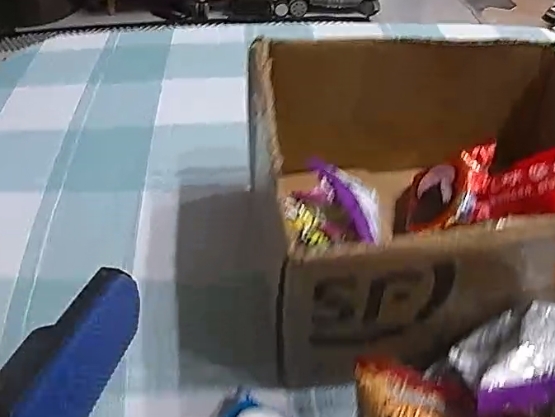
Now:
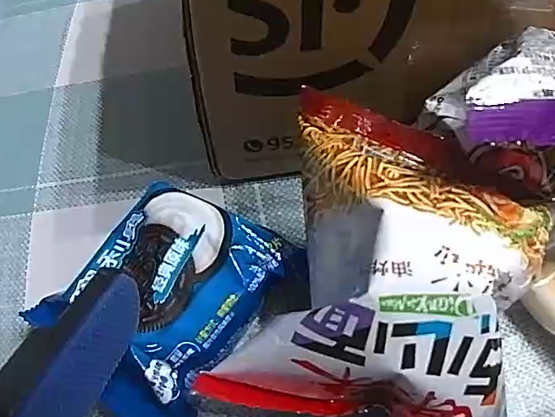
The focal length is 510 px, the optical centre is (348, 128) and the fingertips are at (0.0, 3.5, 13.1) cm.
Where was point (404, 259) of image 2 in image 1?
out of view
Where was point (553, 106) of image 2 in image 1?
[540, 385]
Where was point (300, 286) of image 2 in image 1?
out of view
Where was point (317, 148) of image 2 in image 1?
[370, 398]
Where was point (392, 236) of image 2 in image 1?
out of view
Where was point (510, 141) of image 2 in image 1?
[507, 397]
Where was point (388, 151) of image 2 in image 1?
[421, 396]
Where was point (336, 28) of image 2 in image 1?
[390, 309]
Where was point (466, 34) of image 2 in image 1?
[485, 299]
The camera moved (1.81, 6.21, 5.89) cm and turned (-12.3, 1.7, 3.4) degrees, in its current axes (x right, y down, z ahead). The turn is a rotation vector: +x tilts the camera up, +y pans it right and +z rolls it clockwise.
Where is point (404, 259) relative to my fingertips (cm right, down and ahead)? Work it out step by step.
In image 1: out of view, so can't triangulate
Estimated depth: about 11.9 cm
Right of the camera = (x - centre x) * depth / focal length = (404 - 348) * 11.9 / 510 = 1.3 cm
Down from the camera = (y - centre y) * depth / focal length = (259 - 128) * 11.9 / 510 = 3.1 cm
Offset = (right, down, depth) - fingertips = (1.3, 3.1, 11.9) - (0.0, 3.5, 13.1) = (1.3, -0.4, -1.2) cm
Between the fingers? yes
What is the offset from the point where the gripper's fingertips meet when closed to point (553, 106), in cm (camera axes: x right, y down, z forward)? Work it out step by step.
In image 1: (540, 385)
Lens distortion: too large to triangulate
Estimated depth: about 13.1 cm
Right of the camera: about 5.6 cm
Down from the camera: about -0.6 cm
Offset = (right, down, depth) - fingertips = (5.6, -0.6, 13.1) - (0.0, 3.5, 13.1) = (5.6, -4.1, 0.0) cm
Between the fingers? no
